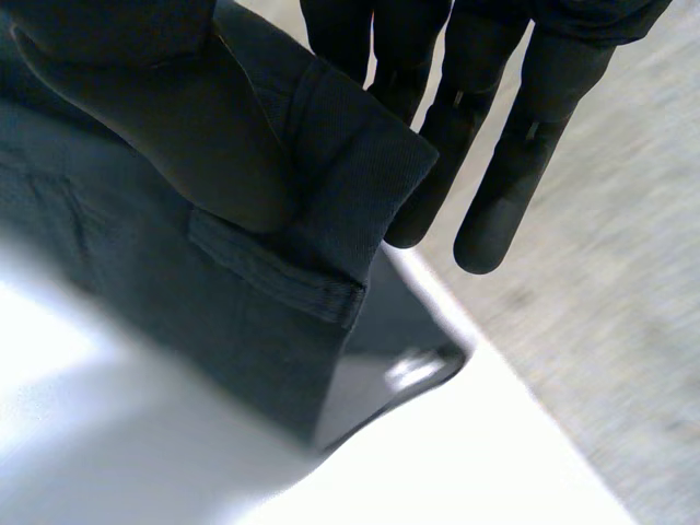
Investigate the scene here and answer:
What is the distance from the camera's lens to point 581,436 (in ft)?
1.671

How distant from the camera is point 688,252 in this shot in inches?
18.10

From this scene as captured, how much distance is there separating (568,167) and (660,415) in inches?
11.71

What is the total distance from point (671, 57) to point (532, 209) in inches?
8.45

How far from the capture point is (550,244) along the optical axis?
528 mm

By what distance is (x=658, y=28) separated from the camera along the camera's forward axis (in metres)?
0.477

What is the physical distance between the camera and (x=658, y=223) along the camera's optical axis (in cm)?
47.3

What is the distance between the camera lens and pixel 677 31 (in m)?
0.469

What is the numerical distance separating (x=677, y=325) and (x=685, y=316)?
0.039 ft

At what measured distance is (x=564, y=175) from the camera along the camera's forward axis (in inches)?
20.53

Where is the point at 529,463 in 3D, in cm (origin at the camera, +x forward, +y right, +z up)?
(40.6, 17.5, -19.4)

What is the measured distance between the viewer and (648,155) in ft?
1.575

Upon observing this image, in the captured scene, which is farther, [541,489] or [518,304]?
[518,304]

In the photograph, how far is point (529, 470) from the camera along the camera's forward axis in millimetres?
398

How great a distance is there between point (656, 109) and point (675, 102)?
18 mm

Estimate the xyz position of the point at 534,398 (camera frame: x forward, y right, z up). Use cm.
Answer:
(53.5, 23.5, -17.4)

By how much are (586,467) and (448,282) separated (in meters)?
0.268

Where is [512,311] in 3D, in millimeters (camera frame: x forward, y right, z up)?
(550, 213, -67)

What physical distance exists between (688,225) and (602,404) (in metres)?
0.221
